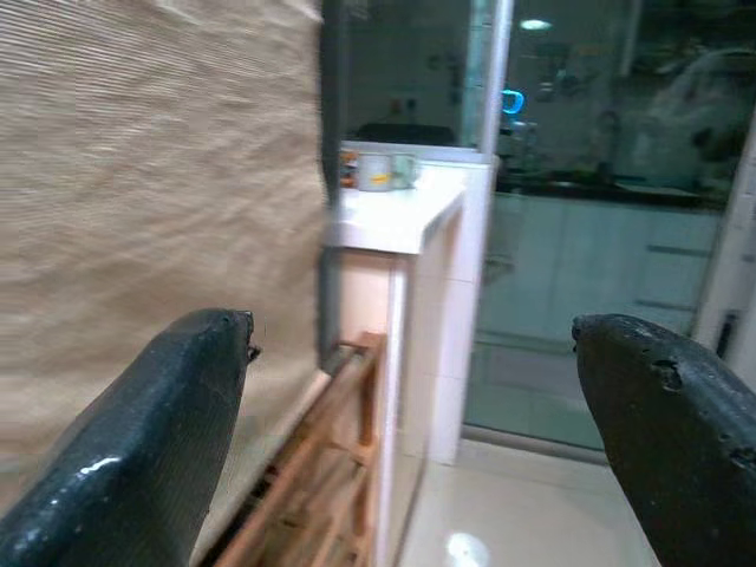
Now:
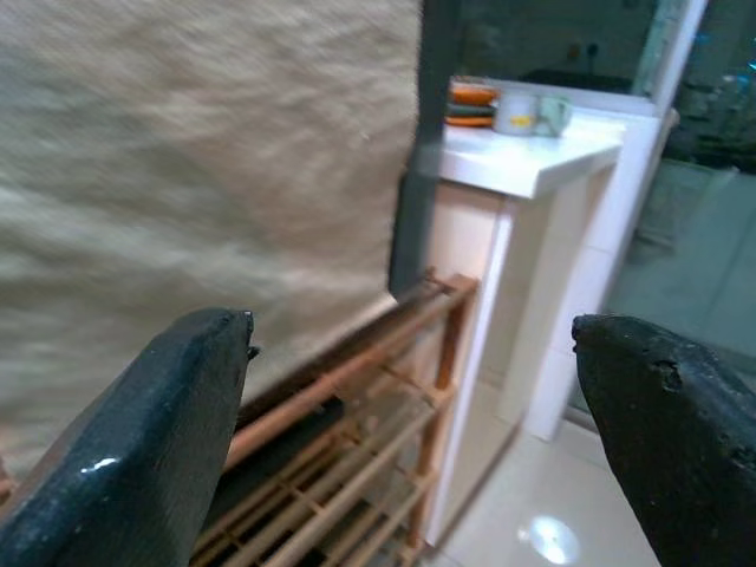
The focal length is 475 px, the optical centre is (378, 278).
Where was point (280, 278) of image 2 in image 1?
hidden
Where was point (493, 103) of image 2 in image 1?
[351, 163]
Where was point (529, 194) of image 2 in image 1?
[418, 250]
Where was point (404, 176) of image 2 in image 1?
[321, 258]
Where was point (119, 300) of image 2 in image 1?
hidden
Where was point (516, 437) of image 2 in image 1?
[425, 469]
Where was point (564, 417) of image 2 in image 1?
[460, 437]
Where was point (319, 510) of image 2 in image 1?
out of view
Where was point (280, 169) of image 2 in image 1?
[229, 281]
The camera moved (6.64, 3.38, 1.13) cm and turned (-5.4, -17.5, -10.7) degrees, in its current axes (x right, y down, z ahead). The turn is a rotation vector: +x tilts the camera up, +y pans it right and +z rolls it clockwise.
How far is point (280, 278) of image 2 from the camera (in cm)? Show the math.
Same point in image 1: hidden, so can't triangulate
Estimated depth: about 33.6 cm
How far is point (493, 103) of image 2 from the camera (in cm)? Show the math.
Same point in image 1: (351, 163)
Lens distortion: small
Corrected for the turn = (351, 163) rotated by (5.4, 17.5, 10.7) degrees = (527, 120)
Parallax in x = 527 - 493 = 34 px
Pixels from centre = 527 - 378 = 149 px
Depth = (focal length * move right - pixels from centre * move ahead) / parallax = (475 * 6.64 - 149 * 1.13) / 34 = (3154 - 168.37) / 34 = 2985.63 / 34 = 87.8 cm
